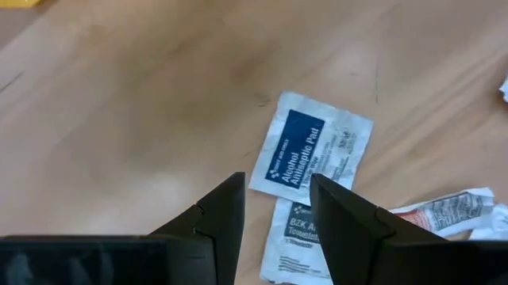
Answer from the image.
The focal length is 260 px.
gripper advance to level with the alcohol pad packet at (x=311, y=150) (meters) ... 0.026
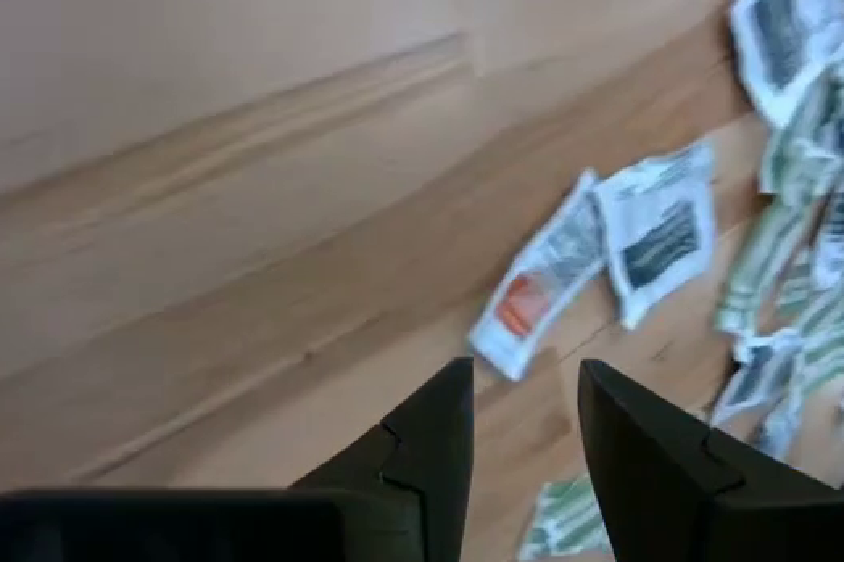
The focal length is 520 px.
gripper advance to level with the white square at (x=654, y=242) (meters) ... 0.081
